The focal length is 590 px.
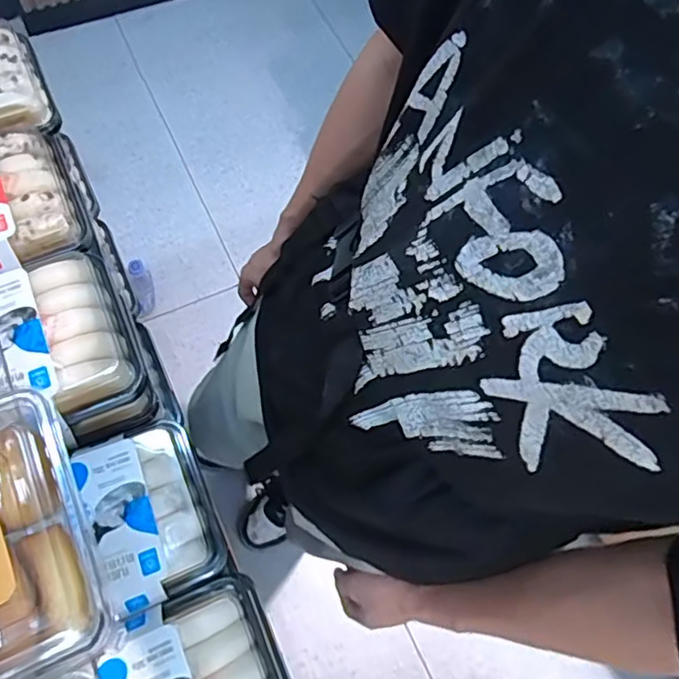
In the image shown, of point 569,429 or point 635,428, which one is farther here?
point 569,429

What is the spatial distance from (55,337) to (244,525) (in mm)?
809

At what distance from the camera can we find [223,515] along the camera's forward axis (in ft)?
3.976

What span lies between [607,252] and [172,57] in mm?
1534

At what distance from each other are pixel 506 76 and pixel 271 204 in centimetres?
127.0

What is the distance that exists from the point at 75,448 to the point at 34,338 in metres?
0.144

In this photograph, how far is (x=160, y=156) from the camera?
142.6 cm

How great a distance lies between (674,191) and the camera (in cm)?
19.3

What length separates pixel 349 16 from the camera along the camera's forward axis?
169.8 cm

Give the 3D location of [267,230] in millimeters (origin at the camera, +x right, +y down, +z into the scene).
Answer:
(-184, -275, 1443)

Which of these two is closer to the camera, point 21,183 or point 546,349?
point 546,349

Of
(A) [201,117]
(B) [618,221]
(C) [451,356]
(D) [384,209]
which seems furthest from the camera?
(A) [201,117]

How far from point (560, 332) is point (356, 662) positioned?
3.711ft

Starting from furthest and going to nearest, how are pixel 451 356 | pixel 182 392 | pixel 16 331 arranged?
1. pixel 182 392
2. pixel 16 331
3. pixel 451 356

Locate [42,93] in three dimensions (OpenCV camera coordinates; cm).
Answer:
(-34.1, -28.3, 61.8)

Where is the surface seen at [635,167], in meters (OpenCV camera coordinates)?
(0.094, -0.057, 0.201)

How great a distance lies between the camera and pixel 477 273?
0.275 metres

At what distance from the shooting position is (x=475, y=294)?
281mm

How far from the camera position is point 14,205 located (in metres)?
0.533

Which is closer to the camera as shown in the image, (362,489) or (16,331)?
(362,489)

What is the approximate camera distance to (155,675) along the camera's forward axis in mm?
510

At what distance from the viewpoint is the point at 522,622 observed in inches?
17.21

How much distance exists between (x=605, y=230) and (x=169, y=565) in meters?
0.472
